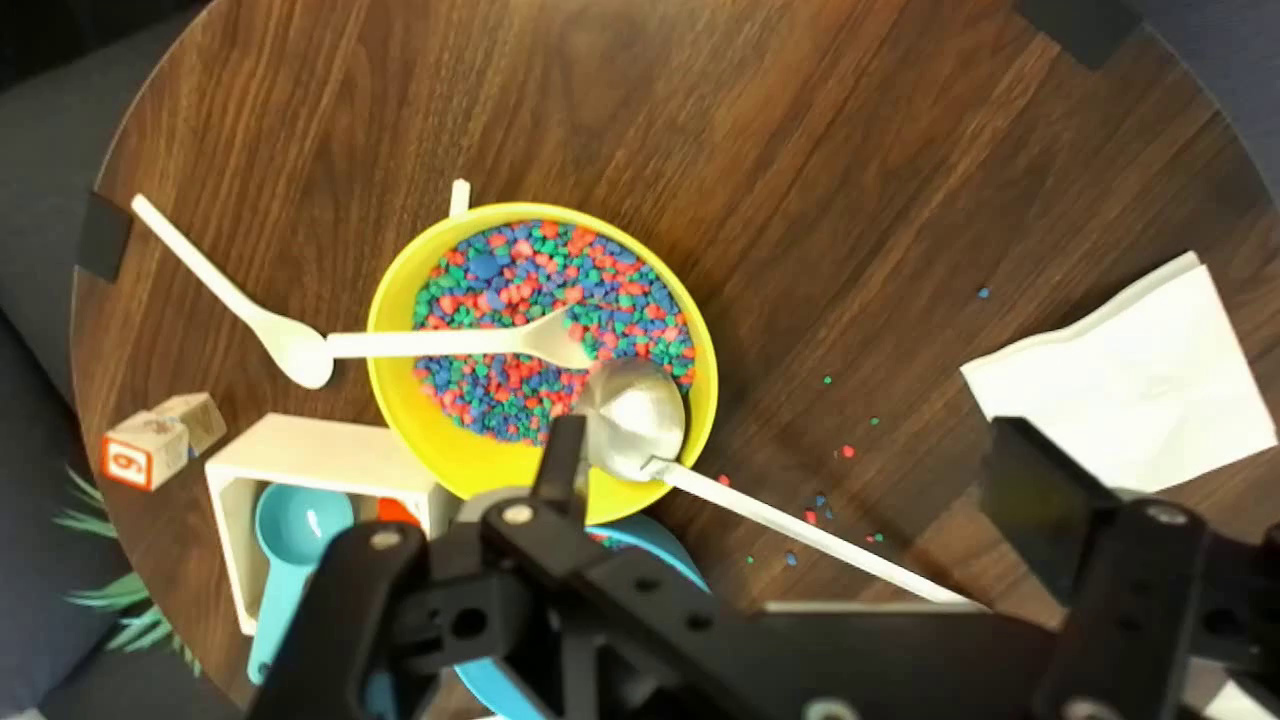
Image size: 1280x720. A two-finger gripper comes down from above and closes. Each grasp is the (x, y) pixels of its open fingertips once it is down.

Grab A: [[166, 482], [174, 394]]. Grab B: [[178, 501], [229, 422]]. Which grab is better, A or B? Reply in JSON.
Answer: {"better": "A", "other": "slips"}

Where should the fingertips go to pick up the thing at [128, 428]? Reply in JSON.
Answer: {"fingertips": [[122, 401], [198, 475]]}

